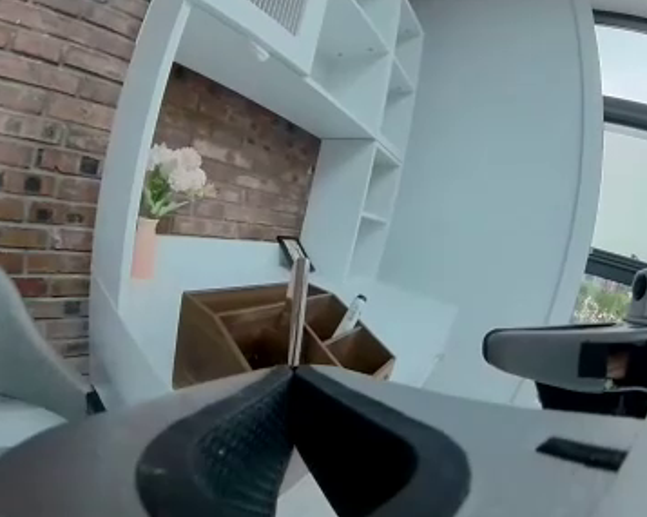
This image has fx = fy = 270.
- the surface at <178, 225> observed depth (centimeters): 70.3
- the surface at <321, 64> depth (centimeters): 88.7
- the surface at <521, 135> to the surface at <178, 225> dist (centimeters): 142.5
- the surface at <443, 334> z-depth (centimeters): 74.3
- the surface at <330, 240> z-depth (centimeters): 97.4
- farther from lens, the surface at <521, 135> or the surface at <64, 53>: surface at <521, 135>
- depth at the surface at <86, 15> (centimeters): 32.6
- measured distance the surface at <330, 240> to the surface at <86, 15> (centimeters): 95.9
